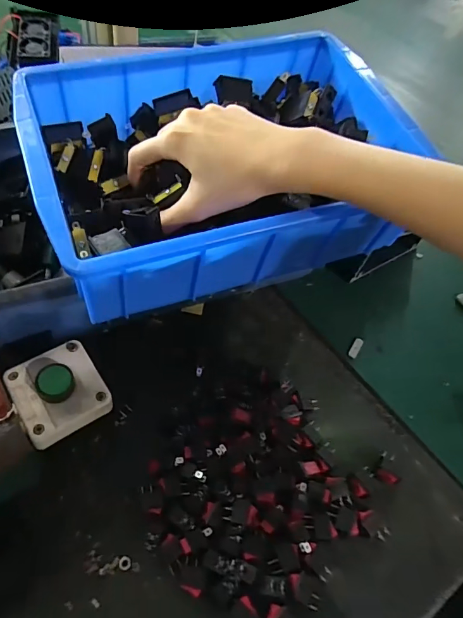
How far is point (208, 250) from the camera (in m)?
0.30
